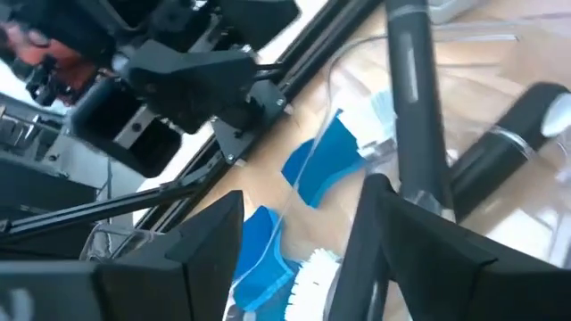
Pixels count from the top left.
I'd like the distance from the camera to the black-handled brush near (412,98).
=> 18.9 cm from the camera.
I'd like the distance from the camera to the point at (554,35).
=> 24.3 cm from the camera.
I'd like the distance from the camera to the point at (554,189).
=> 20.4 cm from the camera.
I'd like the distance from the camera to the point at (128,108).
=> 17.7 cm from the camera.
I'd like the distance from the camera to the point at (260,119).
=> 41.6 cm from the camera.
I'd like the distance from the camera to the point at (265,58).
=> 48.4 cm from the camera.
